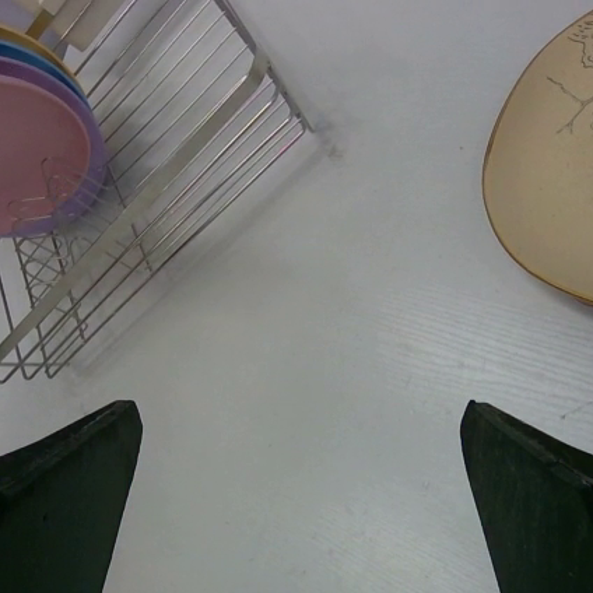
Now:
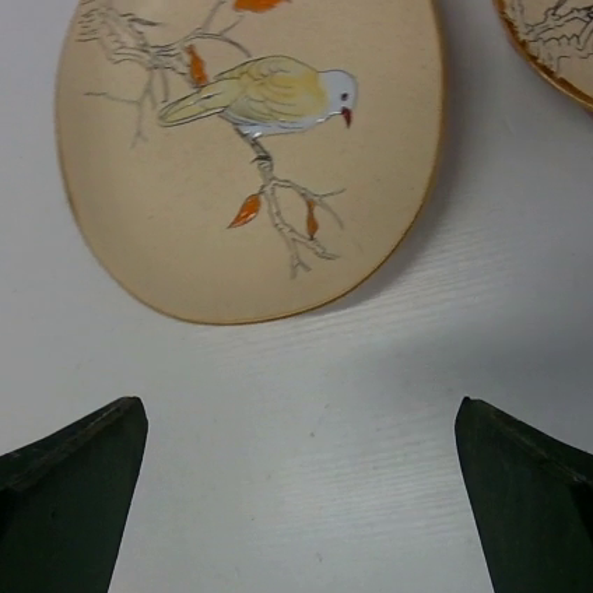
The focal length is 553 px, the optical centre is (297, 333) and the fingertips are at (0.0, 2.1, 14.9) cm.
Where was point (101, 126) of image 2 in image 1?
[542, 106]
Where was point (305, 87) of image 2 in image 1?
out of view
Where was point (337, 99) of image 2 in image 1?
out of view
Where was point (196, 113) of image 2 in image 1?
out of view
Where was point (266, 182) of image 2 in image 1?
out of view
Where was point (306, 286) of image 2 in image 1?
out of view
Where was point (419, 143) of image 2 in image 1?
out of view
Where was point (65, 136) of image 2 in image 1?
[513, 100]
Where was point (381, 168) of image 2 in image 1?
out of view
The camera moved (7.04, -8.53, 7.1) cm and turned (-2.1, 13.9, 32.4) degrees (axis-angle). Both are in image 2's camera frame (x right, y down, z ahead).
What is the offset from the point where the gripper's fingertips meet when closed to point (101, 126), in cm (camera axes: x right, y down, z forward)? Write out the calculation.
In image 1: (542, 106)
Lens distortion: small
With the camera's turn undone = (542, 106) rotated by (2.1, -13.9, -32.4) degrees = (248, 36)
Parallax in x = 248 - 101 = 147 px
Pixels from centre = 248 - 297 = -49 px
Depth = (focal length * move right - pixels from centre * move ahead) / parallax = (553 * 7.04 - (-49) * 7.1) / 147 = (3893.12 - (-347.9)) / 147 = 4241.02 / 147 = 28.9 cm
Right of the camera ~ -10.3 cm
Down from the camera ~ -10.9 cm
Offset = (right, down, depth) - fingertips = (-10.3, -10.9, 28.9) - (0.0, 2.1, 14.9) = (-10.3, -13.0, 14.0) cm
Would closing now pinch that exact spot? no
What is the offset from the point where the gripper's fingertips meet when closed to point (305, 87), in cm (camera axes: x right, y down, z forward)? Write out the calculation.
In image 1: out of view, so can't triangulate
Depth ~ 24.8 cm
Right of the camera = (x - centre x) * depth / focal length = (305 - 297) * 24.8 / 553 = 0.4 cm
Down from the camera = (y - centre y) * depth / focal length = (87 - 333) * 24.8 / 553 = -11.0 cm
Offset = (right, down, depth) - fingertips = (0.4, -11.0, 24.8) - (0.0, 2.1, 14.9) = (0.4, -13.1, 9.9) cm
Would closing now pinch that exact spot? no
